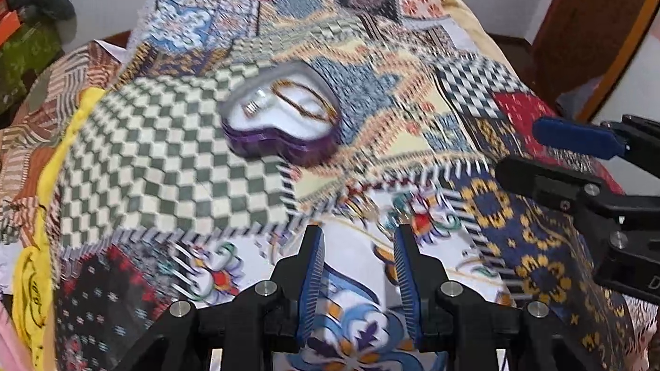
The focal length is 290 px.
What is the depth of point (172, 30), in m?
0.372
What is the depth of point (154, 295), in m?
0.136
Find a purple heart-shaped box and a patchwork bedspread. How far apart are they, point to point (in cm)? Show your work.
Purple heart-shaped box: pixel (261, 141), depth ≈ 22.2 cm
Patchwork bedspread: pixel (151, 179), depth ≈ 19.1 cm
Difference in the image plane ≈ 9.6 cm
Depth difference = 22.2 - 19.1 = 3.1 cm
Total distance = √(difference in the image plane² + depth difference²) = √(9.6² + 3.1²) = 10.1 cm
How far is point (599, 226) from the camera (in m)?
0.074
